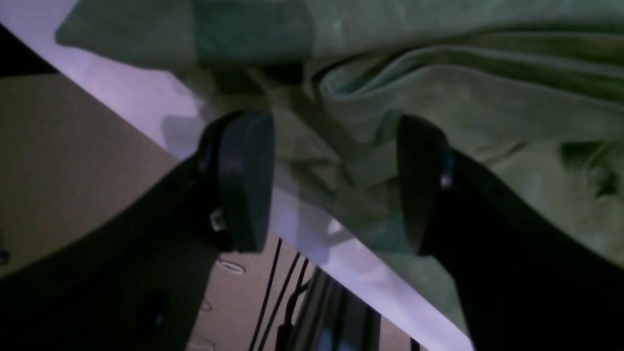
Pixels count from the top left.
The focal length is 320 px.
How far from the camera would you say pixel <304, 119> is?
14.3 cm.
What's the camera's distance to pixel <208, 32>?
Roughly 11.3 cm.
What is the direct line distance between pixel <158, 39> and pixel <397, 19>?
~8.3 cm
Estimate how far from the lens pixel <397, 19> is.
Approximately 10.3 cm.
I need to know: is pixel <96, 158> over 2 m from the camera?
No
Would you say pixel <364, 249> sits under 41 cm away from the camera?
Yes
